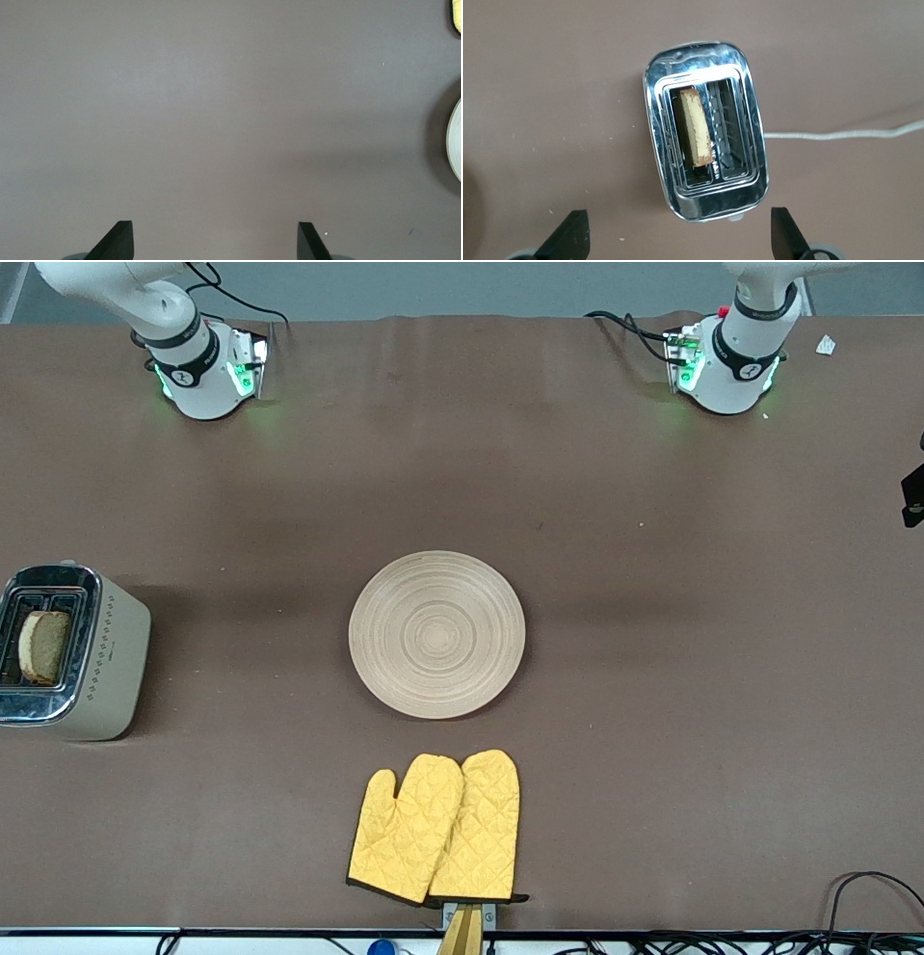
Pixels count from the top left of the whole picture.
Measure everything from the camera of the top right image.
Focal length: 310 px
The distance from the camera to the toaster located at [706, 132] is 40.4 centimetres.
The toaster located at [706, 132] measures 15.6 centimetres across.
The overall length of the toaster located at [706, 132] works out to 24.7 centimetres.
